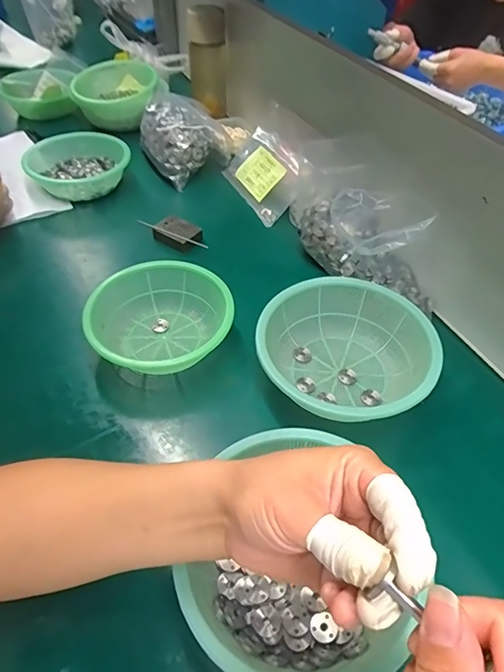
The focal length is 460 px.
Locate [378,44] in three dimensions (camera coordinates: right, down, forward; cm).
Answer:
(26.7, -61.8, 98.4)

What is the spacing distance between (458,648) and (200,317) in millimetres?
458

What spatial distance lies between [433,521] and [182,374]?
11.55 inches

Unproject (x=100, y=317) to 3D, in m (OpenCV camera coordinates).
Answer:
(-0.179, -0.021, 0.549)

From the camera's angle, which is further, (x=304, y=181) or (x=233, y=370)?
(x=304, y=181)

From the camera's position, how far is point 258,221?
29.16 inches

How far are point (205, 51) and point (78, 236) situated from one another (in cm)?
44.4

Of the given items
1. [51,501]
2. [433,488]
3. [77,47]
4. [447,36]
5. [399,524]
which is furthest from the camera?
[77,47]

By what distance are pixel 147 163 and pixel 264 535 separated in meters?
0.74

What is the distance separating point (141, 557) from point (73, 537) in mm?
46

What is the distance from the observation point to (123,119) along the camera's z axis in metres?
0.93

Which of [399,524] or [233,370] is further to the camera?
[233,370]

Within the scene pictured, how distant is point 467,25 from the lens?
1.10 meters

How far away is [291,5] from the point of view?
91.8cm

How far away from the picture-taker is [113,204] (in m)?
0.77

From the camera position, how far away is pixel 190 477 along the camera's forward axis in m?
0.28

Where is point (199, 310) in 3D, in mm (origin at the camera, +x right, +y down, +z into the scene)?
(-68, -32, 601)

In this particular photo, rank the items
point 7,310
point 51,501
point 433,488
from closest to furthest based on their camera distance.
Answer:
point 51,501
point 433,488
point 7,310

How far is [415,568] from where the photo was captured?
0.19m

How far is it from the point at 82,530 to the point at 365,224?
1.616 feet

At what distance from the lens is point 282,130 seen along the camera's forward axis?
779mm

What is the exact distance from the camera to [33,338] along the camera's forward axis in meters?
0.57

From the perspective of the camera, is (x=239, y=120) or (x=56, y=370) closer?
(x=56, y=370)
